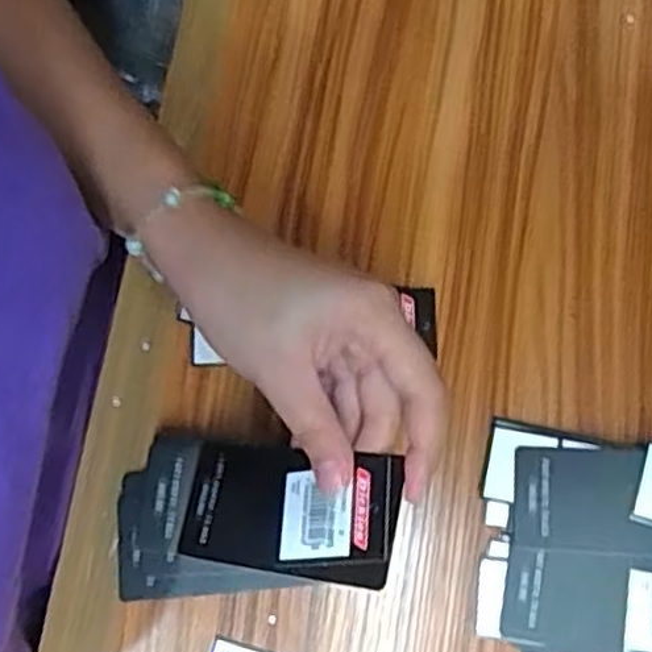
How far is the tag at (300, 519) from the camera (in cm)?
32.8
